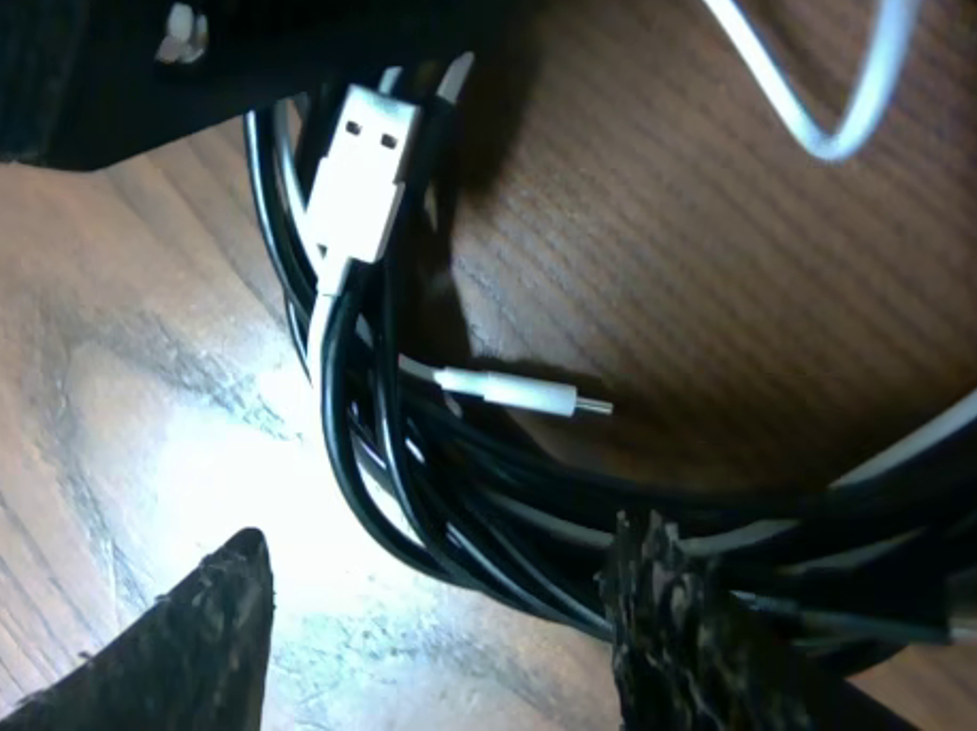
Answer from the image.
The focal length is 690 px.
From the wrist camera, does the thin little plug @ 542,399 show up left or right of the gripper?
right
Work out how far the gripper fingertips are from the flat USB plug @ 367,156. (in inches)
2.7 inches
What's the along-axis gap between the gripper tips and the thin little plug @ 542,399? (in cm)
4.5 centimetres
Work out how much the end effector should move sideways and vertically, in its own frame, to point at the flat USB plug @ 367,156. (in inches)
left by 0.4 inches / up by 2.1 inches
